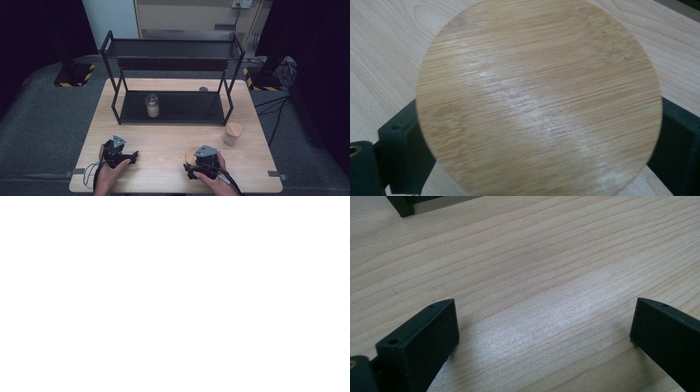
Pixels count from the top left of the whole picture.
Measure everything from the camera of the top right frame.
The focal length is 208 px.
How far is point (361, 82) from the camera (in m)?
0.157
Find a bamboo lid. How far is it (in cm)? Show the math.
Location: (539, 96)
Edge pixels: (417, 93), (660, 93)
Apparent span = 660 - 417 = 243 px
Physical span ≈ 6.2 cm
Depth = focal length · physical span / apparent span = 208 · 6.2 / 243 = 5.3 cm
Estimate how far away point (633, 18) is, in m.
0.186
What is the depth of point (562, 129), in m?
0.052
